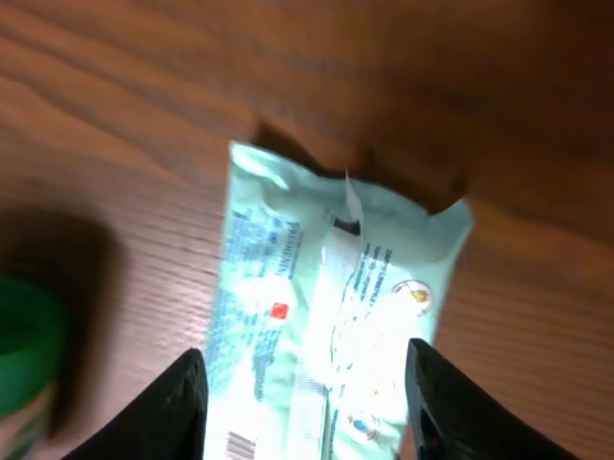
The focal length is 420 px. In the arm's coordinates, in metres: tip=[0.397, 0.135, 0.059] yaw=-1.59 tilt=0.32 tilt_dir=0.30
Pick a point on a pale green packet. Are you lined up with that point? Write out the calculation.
Pale green packet: pixel (340, 254)
Going straight down, the gripper lands at: (309, 316)
Offset right in the picture ≈ 0.010 m
Offset up in the picture ≈ 0.022 m
Picture right, in the arm's axes = (cos(yaw), sin(yaw)) = (cos(-1.59), sin(-1.59)) = (-0.019, -1.000)
Picture up, in the arm's axes = (-sin(yaw), cos(yaw)) = (1.000, -0.019)
Move = offset right × picture right + offset up × picture up = 0.010 × (-0.019, -1.000) + 0.022 × (1.000, -0.019) = (0.022, -0.010) m
Goal = tip + move = (0.397, 0.135) + (0.022, -0.010) = (0.419, 0.125) m
Length of the move = √(0.022² + (-0.010)²) = 0.024 m
Lined up (within 0.02 m)? 0.024 ≥ 0.02, so no
